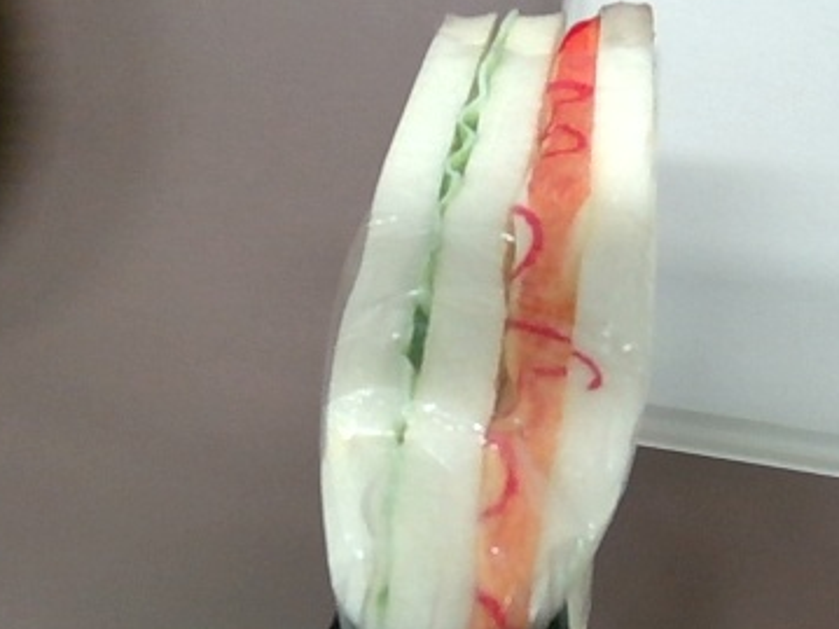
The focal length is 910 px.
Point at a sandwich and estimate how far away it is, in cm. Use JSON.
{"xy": [491, 368], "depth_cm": 14.2}
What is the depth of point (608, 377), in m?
0.144
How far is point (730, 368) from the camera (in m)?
0.444
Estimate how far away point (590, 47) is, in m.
0.184
